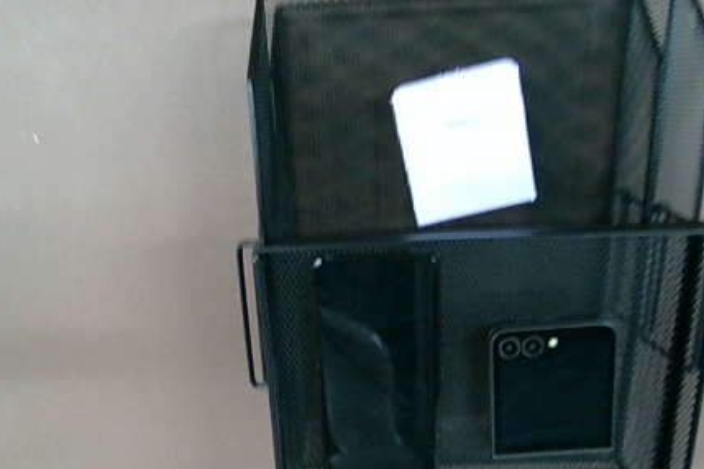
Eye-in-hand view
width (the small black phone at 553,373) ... 71 mm
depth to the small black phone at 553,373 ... 364 mm
